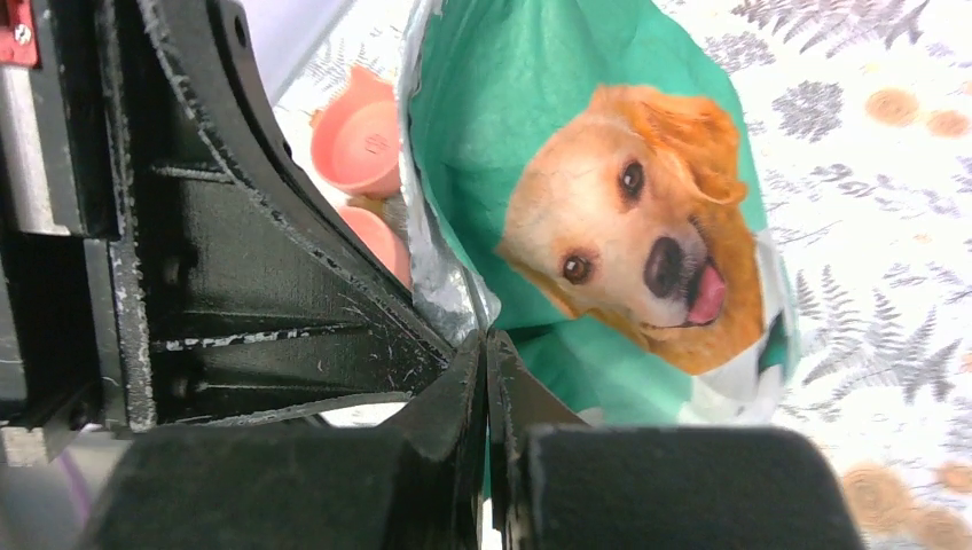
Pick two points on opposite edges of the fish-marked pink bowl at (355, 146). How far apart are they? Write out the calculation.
True size ≈ 14.1 cm
Opposite edges: (355, 65), (355, 195)
Size in the image = 195 - 65 = 130 px
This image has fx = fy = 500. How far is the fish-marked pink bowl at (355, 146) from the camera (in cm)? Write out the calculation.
Distance from the camera = focal length * true size / size in the image = 500 * 14.1 / 130 = 54.2 cm
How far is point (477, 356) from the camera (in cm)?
11.8
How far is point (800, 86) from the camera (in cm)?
44.1
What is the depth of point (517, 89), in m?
0.15
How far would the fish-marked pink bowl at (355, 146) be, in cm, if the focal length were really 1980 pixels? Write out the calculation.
Distance from the camera = focal length * true size / size in the image = 1980 * 14.1 / 130 = 214.8 cm
